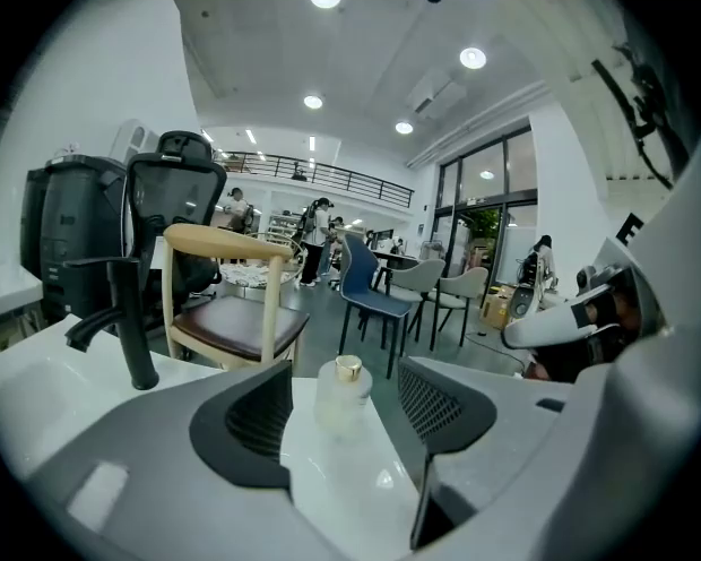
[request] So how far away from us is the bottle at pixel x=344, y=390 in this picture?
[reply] Seen from the camera, the bottle at pixel x=344, y=390 lies at a depth of 17.9 centimeters.
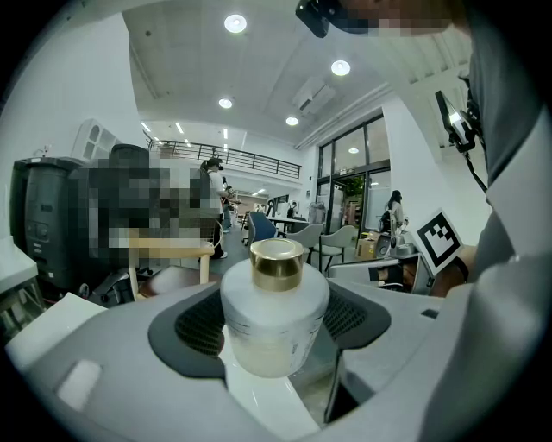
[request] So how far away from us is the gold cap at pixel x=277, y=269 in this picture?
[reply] Seen from the camera, the gold cap at pixel x=277, y=269 lies at a depth of 5.9 centimeters.
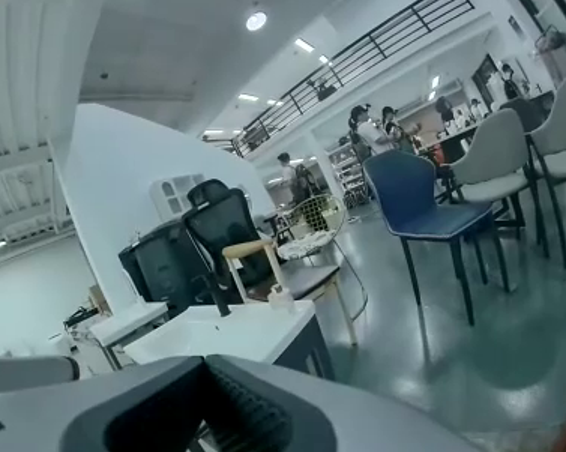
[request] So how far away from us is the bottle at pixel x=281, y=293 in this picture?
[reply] Seen from the camera, the bottle at pixel x=281, y=293 lies at a depth of 62.8 centimeters.
